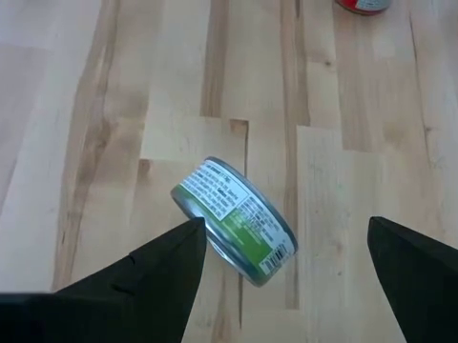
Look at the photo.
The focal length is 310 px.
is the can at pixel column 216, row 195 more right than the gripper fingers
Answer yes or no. No.
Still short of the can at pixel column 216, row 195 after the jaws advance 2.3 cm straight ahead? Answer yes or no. Yes.
